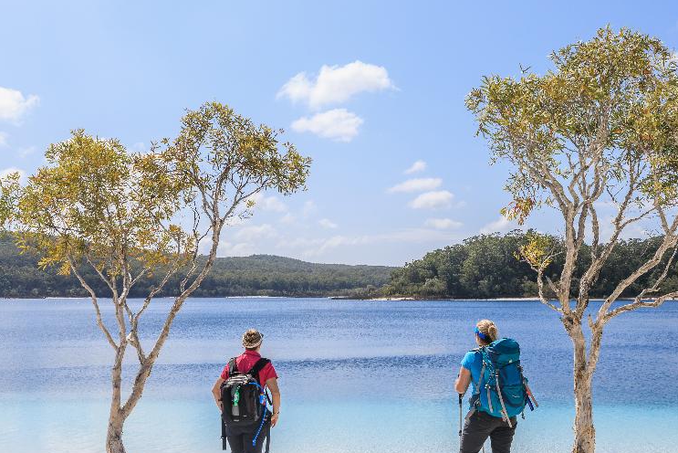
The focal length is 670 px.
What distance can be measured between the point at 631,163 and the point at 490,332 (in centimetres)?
308

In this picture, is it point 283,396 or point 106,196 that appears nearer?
point 106,196

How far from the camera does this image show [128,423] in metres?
17.5

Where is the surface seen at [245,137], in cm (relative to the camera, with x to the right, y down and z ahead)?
(-134, -128, 990)

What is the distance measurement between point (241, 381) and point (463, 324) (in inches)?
2187

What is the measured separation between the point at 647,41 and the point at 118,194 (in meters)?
7.46

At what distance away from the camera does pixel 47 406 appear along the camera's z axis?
1964 cm

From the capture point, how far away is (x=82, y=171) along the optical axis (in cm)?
944

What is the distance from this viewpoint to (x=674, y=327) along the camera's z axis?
2099 inches

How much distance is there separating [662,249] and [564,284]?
1.33m

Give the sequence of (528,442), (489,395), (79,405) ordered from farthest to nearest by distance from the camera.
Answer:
(79,405), (528,442), (489,395)

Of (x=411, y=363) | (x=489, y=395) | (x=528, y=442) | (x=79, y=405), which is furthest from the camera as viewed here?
(x=411, y=363)

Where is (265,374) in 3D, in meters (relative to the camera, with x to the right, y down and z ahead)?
(-0.85, 1.73, 7.80)

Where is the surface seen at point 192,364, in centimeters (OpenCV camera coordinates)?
(-678, 649, 3165)

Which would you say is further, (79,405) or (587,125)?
(79,405)

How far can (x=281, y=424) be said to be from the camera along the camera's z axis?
16844mm

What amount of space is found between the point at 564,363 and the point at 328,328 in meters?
30.9

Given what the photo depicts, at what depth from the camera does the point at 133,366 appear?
31303 mm

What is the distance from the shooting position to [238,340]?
4679cm

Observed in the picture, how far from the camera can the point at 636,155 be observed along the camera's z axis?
333 inches

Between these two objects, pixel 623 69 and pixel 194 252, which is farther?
pixel 194 252

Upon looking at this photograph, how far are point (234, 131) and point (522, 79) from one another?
4135mm

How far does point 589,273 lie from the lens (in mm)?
8375
